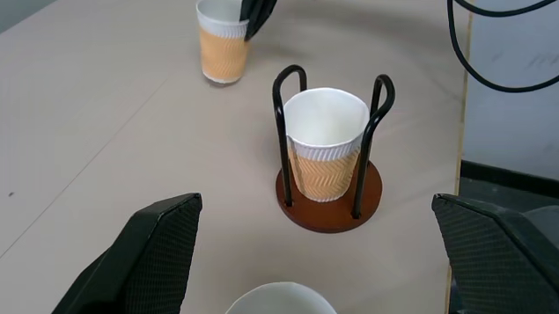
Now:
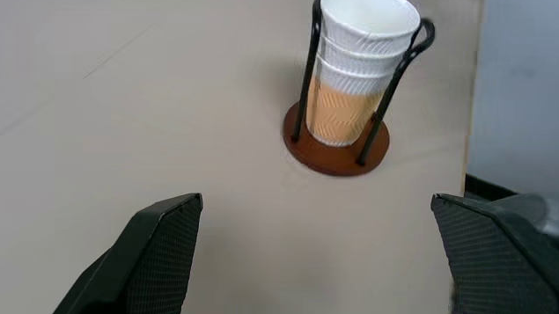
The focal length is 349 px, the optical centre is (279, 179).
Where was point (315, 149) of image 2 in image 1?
[310, 210]
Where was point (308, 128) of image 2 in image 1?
[299, 189]
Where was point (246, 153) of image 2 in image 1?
[245, 222]
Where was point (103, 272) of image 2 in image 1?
on the gripper
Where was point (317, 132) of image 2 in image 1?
[307, 192]
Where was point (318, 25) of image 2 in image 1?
[280, 111]
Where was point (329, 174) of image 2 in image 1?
[325, 231]
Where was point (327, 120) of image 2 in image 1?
[313, 182]
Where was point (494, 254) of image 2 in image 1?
on the gripper
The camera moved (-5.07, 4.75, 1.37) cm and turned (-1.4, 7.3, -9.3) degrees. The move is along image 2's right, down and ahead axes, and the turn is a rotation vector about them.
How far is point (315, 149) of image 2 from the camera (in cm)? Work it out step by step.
In image 1: (310, 210)
Lens distortion: small
Without the rotation = (310, 210) rotated by (1.4, -7.3, 9.3) degrees = (261, 202)
Parallax in x = 261 − 315 = -54 px
Pixels from centre = 261 − 279 = -18 px
Depth = (focal length × move right − pixels from centre × move ahead) / parallax = (349 × (-5.07) − (-18) × 1.37) / (-54) = (-1769.43 − (-24.66)) / (-54) = -1744.77 / (-54) = 32.3 cm
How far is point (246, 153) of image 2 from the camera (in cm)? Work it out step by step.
In image 1: (245, 222)
Lens distortion: small
Without the rotation = (245, 222) rotated by (1.4, -7.3, 9.3) degrees = (194, 204)
Parallax in x = 194 − 246 = -52 px
Pixels from centre = 194 − 279 = -85 px
Depth = (focal length × move right − pixels from centre × move ahead) / parallax = (349 × (-5.07) − (-85) × 1.37) / (-52) = (-1769.43 − (-116.45)) / (-52) = -1652.98 / (-52) = 31.8 cm
